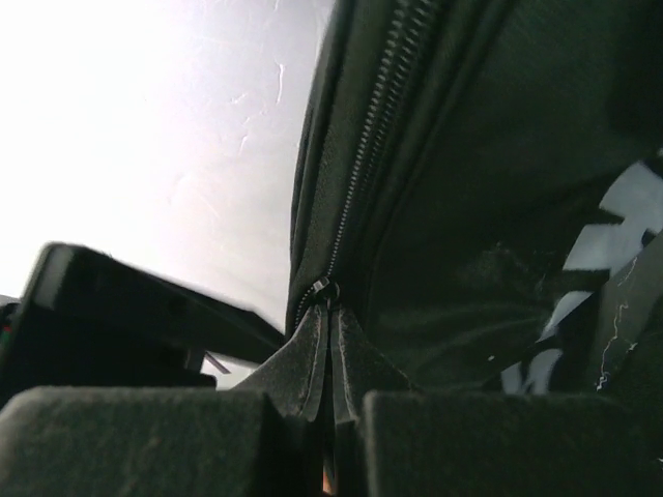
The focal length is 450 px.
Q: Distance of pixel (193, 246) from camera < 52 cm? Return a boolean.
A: false
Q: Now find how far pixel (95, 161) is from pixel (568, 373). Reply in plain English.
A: Taking depth into account, pixel (568, 373) and pixel (95, 161) are 65.7 cm apart.
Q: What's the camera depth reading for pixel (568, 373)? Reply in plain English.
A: The z-distance from the camera to pixel (568, 373) is 29.3 cm.
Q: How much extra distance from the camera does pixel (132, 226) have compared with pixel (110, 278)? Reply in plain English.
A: The distance from the camera to pixel (132, 226) exceeds that to pixel (110, 278) by 55.2 cm.
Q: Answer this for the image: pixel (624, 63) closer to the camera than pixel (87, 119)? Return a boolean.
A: true
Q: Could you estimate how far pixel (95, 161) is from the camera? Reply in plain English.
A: Pixel (95, 161) appears at a camera distance of 65.8 cm.
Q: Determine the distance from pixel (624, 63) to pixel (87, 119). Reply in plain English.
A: As the crow flies, pixel (624, 63) to pixel (87, 119) is 65.5 cm.
